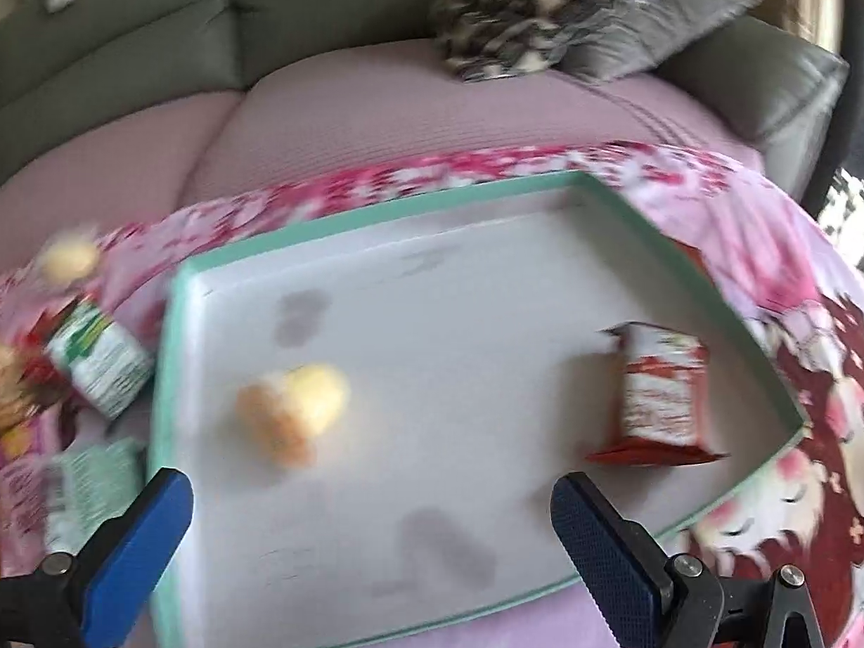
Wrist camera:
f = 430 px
<question>To guard the round yellow snack against a sideways collision with the red-and-white snack packet at [660, 395], on which side of the round yellow snack should a bumper go, right or left?</question>
<answer>Right.</answer>
<question>From the camera's view, which side of the red-and-white snack packet at [660, 395] should I push, left or right, to slide it away from the jelly cup?</question>
<answer>Left.</answer>
<question>If a detector's box slid from the jelly cup onto the round yellow snack by mistake, did it slide left or right?</question>
<answer>Left.</answer>
<question>If you index the photo as a matrix with rows counted from the top, does the jelly cup sit in a later row than the round yellow snack?</question>
<answer>Yes.</answer>
<question>Suppose the image is cut down the middle and the two halves trade places. Would the part of the teal-rimmed tray at [168, 342] then sit in the left-hand half?</question>
<answer>No.</answer>
